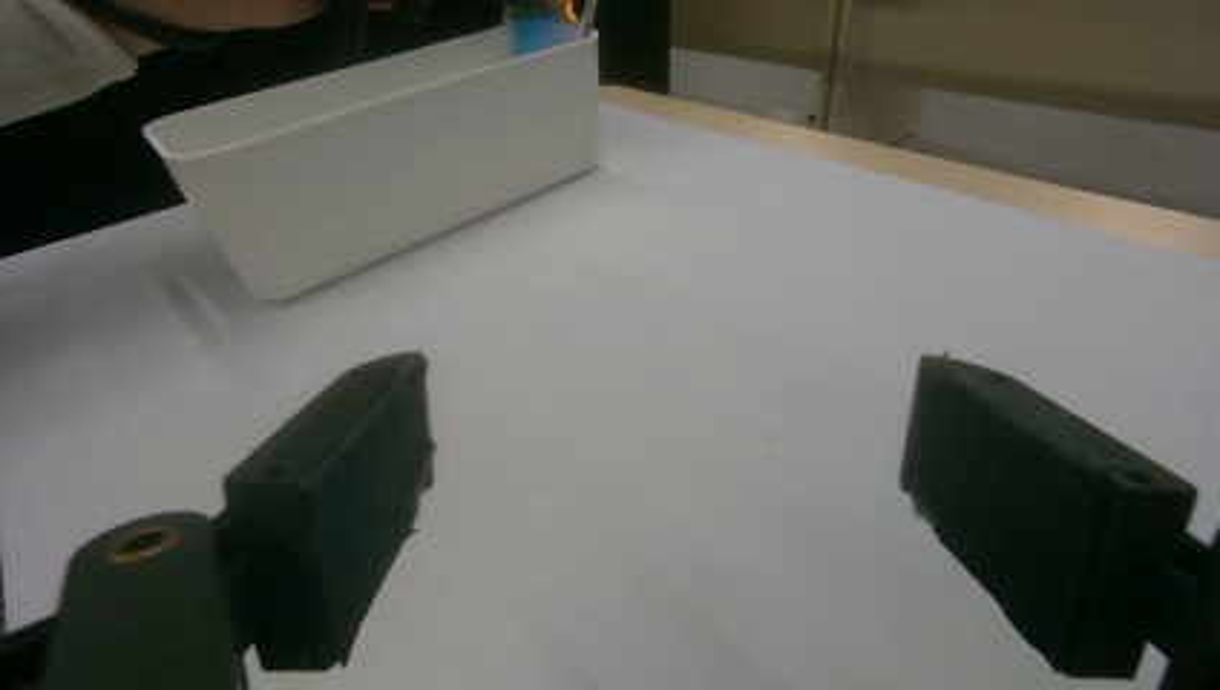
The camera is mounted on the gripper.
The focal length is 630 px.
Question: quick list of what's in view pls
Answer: gripper jaws, white container, white-covered table, part of a person

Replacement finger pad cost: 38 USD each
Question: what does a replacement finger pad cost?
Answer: A replacement finger pad costs 38 USD.

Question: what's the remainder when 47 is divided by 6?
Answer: The remainder is 5, since 6 times 7 is 42.

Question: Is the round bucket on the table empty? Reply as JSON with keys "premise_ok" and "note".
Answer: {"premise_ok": false, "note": "The container on the table is a long rectangular one, not a round bucket."}

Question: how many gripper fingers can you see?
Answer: two fingers

